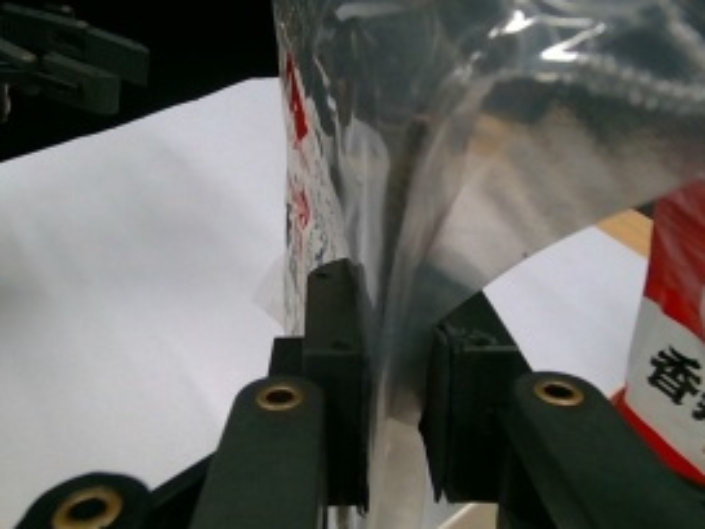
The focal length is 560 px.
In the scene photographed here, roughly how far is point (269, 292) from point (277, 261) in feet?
0.118

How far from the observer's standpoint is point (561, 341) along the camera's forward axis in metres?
0.423

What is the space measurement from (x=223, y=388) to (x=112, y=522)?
34.7cm

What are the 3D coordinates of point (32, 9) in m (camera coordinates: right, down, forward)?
(-0.198, -0.158, 0.339)

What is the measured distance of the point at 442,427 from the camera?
8.0 centimetres

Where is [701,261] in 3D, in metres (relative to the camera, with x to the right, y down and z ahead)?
(0.152, -0.001, 0.247)

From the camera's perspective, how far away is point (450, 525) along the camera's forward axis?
0.909 ft

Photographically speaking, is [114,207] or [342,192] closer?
[342,192]

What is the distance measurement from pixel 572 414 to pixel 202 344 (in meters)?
0.374

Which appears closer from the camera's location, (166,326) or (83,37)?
(83,37)

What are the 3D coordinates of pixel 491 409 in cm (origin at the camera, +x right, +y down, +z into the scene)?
(1.9, 2.0, 7.8)

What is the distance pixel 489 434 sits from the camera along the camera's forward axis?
0.257 feet

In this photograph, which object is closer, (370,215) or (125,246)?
(370,215)

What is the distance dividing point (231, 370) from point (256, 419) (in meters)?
0.345

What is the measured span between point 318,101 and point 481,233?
49 mm

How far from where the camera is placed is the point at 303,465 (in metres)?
0.058

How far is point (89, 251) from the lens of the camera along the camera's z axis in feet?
1.566

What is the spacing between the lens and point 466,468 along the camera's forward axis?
7.9 cm

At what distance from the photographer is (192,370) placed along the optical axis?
0.397 meters

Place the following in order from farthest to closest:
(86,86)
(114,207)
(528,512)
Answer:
1. (114,207)
2. (86,86)
3. (528,512)

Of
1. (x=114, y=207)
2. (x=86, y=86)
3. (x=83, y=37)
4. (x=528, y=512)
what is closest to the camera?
(x=528, y=512)

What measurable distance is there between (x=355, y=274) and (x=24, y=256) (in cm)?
46.6

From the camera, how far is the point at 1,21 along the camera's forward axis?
328mm
